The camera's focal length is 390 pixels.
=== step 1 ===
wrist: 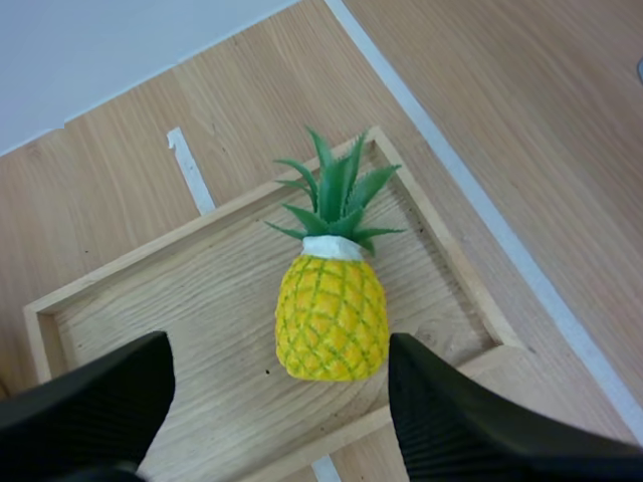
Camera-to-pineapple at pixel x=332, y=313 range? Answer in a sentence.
I'd estimate 18.1 cm.
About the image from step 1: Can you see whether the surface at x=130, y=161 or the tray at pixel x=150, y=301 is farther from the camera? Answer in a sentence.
My answer is the surface at x=130, y=161.
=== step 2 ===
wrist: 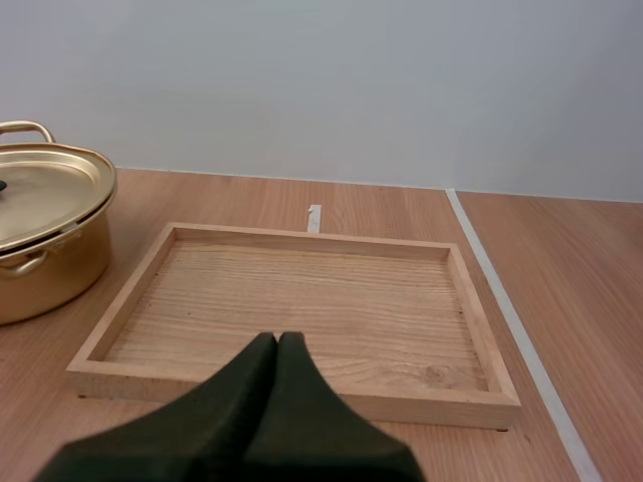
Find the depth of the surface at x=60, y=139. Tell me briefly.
Depth: 46.6 cm.
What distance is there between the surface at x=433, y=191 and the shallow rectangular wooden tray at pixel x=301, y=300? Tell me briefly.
About 26.0 cm.
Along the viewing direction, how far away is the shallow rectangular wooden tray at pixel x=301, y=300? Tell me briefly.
30.1 cm or so.
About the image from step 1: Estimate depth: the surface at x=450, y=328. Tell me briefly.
About 22.6 cm from the camera.
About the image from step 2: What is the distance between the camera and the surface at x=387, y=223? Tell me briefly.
Approximately 41.6 cm.
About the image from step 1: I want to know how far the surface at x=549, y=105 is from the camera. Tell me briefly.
About 26.5 cm.
